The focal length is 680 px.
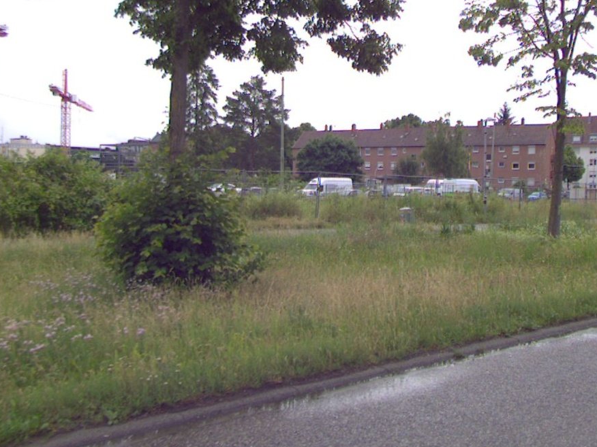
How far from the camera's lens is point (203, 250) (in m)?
9.25

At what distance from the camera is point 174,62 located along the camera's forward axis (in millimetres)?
9492

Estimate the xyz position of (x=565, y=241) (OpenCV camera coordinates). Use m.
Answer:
(6.18, 0.40, 15.68)

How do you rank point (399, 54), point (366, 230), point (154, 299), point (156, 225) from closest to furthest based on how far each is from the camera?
point (154, 299)
point (156, 225)
point (399, 54)
point (366, 230)

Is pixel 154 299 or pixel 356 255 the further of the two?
pixel 356 255

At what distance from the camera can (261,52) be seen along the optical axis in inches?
432

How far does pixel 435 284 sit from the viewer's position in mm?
8474

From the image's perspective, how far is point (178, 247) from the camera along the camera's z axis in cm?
887

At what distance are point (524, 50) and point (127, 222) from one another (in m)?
10.1

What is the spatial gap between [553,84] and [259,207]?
11514 millimetres

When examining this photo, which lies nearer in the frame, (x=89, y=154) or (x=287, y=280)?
(x=287, y=280)

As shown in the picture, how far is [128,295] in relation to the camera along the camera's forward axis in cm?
793

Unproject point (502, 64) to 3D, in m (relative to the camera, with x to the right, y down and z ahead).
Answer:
(5.38, -4.03, 17.67)

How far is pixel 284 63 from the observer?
36.4ft

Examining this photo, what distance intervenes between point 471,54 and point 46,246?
12.4 metres

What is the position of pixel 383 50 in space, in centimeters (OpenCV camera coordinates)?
(128, -252, 1011)

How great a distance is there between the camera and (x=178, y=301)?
7987 mm

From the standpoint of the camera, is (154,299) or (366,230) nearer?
(154,299)

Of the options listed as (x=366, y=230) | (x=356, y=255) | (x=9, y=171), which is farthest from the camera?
(x=9, y=171)

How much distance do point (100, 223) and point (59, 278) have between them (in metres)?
1.02

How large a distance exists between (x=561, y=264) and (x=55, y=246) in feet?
29.5

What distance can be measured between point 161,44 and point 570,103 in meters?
10.5

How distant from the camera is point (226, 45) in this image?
33.2ft
